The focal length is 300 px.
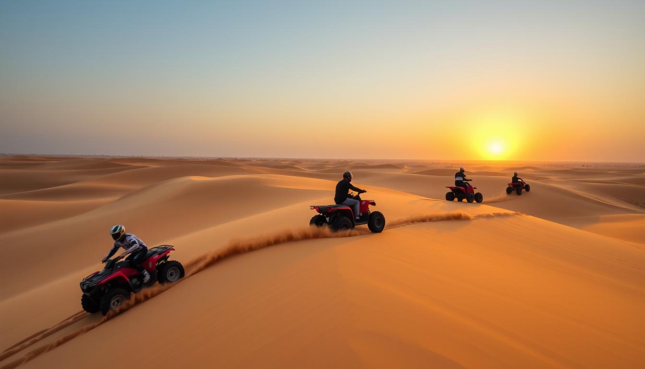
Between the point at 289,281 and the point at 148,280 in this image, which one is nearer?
the point at 289,281

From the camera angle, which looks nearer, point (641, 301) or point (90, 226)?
point (641, 301)

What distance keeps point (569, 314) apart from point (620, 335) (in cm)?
48

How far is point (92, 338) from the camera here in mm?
3908

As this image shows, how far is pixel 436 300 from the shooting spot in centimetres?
359

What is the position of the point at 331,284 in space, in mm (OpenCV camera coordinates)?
(111, 1246, 3707)

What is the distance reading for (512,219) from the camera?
1034 centimetres

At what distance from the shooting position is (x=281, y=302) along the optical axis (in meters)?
3.52

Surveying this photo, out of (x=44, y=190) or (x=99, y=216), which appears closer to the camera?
(x=99, y=216)

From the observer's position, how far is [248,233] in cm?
829

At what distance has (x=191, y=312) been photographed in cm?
377

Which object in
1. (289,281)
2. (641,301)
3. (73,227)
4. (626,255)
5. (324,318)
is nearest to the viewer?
(324,318)

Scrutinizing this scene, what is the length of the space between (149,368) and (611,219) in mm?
24776

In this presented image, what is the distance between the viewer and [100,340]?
12.4ft

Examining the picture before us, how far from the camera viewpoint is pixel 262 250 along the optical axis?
5859 millimetres

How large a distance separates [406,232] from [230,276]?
442 centimetres

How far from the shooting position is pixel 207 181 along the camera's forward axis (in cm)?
1898

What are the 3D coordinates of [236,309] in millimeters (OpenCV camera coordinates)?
(-1029, 1488, 3557)

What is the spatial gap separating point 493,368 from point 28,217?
2241 cm

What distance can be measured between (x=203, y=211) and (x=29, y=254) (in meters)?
6.52

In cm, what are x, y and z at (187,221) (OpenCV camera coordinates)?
(-641, 177, 1419)

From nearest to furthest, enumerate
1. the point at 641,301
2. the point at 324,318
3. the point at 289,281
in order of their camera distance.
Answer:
the point at 324,318 → the point at 289,281 → the point at 641,301

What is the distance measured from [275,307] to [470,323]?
2127mm
